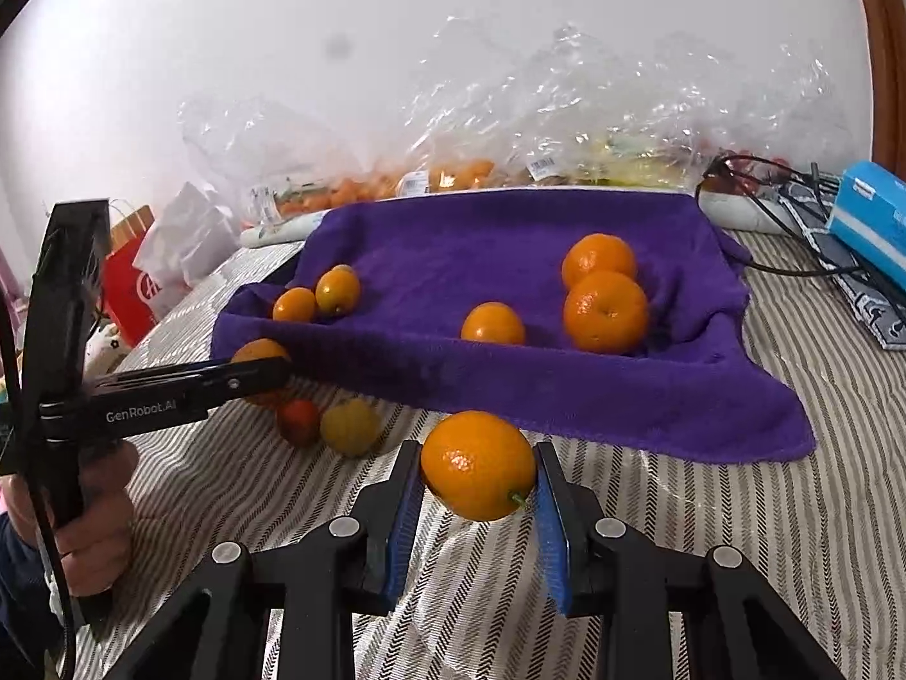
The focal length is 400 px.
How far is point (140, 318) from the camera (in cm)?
62.9
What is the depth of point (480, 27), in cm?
36.4
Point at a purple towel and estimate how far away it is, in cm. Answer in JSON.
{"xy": [428, 258], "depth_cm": 32.2}
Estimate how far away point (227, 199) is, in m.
0.445
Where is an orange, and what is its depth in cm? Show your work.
Location: (478, 467)
Opposite edges: (438, 424), (519, 505)
Apparent span = sqrt((519 - 438)^2 + (505 - 424)^2) = 115 px
Physical span: about 3.2 cm
Distance = focal length * physical span / apparent span = 400 * 3.2 / 115 = 11.1 cm
